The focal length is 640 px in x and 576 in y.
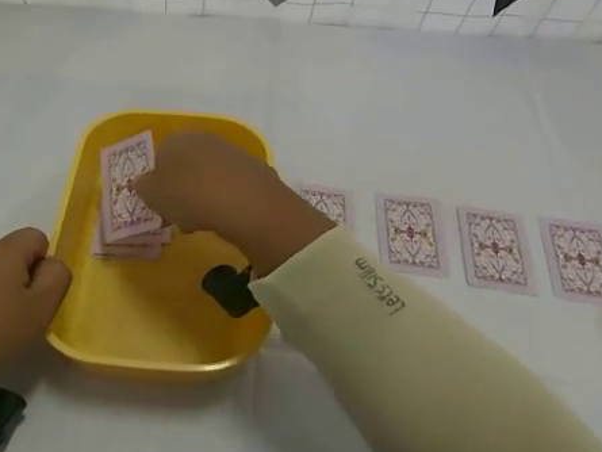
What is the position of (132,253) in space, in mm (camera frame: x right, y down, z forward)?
(-139, 27, 526)

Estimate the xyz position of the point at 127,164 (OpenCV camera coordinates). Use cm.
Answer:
(-13.6, -5.2, 49.2)

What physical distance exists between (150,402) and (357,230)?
9.32 inches

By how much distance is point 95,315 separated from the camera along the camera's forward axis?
49.4 cm

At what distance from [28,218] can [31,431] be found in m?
0.187

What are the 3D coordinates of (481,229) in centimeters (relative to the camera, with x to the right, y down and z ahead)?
(15.5, 0.0, 61.1)

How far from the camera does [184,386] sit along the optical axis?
0.481 metres

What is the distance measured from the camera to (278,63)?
0.700m

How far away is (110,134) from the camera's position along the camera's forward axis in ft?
1.704

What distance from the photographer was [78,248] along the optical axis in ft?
1.700

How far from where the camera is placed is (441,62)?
74.5 centimetres

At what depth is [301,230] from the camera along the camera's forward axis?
1.210 feet

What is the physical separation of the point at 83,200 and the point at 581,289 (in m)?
0.421

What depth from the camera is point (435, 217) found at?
61.0cm

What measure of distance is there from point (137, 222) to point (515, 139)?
41.0cm

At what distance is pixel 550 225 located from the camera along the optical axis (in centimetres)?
62.9
